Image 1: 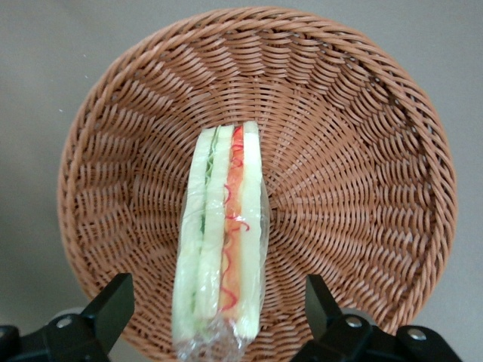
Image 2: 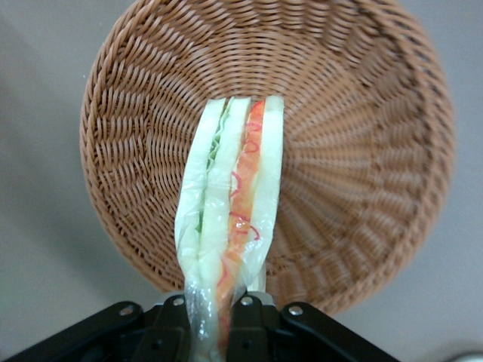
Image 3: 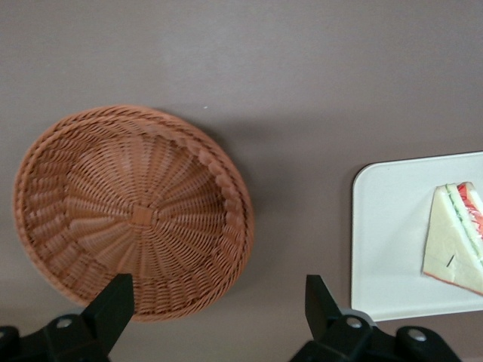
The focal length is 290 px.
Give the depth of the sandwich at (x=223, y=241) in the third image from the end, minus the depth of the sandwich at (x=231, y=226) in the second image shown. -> 3.7 cm
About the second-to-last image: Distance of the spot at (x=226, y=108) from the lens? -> 17.5 cm
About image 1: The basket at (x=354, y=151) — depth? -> 24.3 cm
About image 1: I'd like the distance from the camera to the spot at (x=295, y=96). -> 23.9 cm
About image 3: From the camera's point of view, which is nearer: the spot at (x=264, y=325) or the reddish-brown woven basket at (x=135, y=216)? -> the reddish-brown woven basket at (x=135, y=216)
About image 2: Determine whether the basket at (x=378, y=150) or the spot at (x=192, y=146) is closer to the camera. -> the spot at (x=192, y=146)
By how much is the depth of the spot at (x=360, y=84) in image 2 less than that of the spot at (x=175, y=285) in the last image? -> 18.8 cm
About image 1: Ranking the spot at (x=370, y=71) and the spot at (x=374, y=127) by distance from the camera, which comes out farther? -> the spot at (x=374, y=127)
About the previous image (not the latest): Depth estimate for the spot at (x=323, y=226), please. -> 27.3 cm
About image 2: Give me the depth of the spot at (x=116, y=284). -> 34.8 cm
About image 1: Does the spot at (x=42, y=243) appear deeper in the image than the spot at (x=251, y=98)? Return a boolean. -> true
